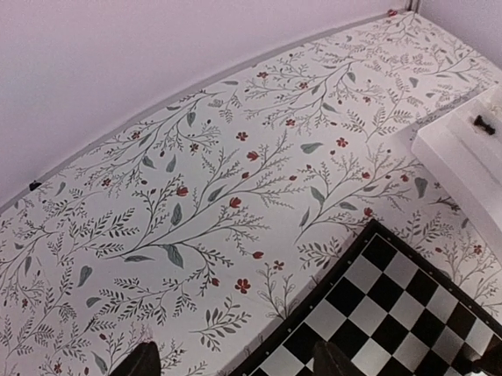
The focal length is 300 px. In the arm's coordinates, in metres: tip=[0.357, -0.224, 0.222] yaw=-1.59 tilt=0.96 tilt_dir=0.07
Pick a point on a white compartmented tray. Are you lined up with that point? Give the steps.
White compartmented tray: pixel (475, 164)
Spot straight below the gripper: (263, 357)
Offset right in the picture ≈ 0.329 m
Offset up in the picture ≈ 0.217 m
Picture right, in the arm's axes = (cos(yaw), sin(yaw)) = (cos(-1.59), sin(-1.59)) = (-0.019, -1.000)
Picture up, in the arm's axes = (-sin(yaw), cos(yaw)) = (1.000, -0.019)
Move = offset right · picture right + offset up · picture up = 0.329 · (-0.019, -1.000) + 0.217 · (1.000, -0.019) = (0.211, -0.333) m
Target = tip + move = (0.357, -0.224) + (0.211, -0.333) = (0.568, -0.557) m
Distance to move = √(0.211² + (-0.333)²) = 0.394 m
Lined up (within 0.02 m)? 0.394 ≥ 0.02, so no
